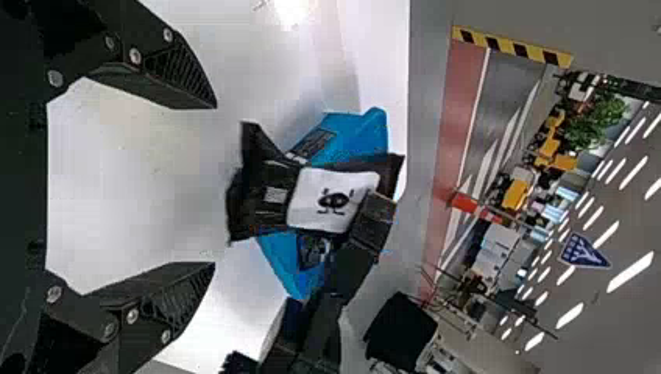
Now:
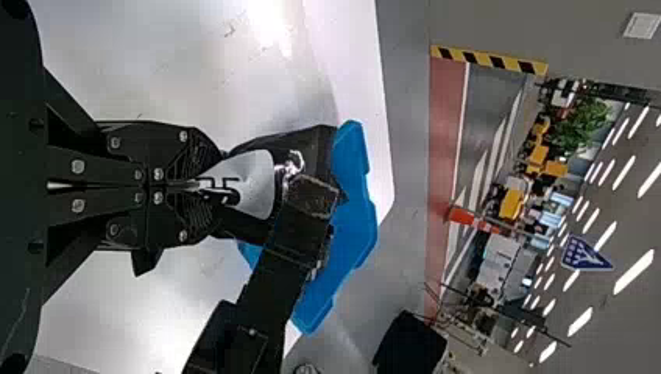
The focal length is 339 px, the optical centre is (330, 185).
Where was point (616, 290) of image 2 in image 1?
[610, 288]
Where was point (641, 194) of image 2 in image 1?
[648, 195]
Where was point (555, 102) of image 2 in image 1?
[573, 95]
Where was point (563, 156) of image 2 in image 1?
[573, 151]
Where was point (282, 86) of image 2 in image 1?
[308, 67]
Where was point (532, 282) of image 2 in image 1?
[526, 274]
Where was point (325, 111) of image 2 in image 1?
[348, 93]
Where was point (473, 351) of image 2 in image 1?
[462, 335]
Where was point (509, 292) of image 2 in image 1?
[502, 281]
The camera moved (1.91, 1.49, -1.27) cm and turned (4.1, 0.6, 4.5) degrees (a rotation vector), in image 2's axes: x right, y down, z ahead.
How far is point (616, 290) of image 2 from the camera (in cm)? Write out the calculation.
Match in image 1: (610, 288)
Lens distortion: small
Corrected for the turn = (610, 288) rotated by (-4.1, -0.6, -4.5) degrees = (618, 291)
Disparity in x = 618 − 616 = 2 px, too small to triangulate
Estimated depth ≈ 463.9 cm
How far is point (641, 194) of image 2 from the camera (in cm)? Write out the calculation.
Match in image 1: (648, 195)
Lens distortion: small
Corrected for the turn = (648, 195) rotated by (-4.1, -0.6, -4.5) degrees = (643, 194)
Disparity in x = 643 − 641 = 2 px, too small to triangulate
Estimated depth ≈ 520.9 cm
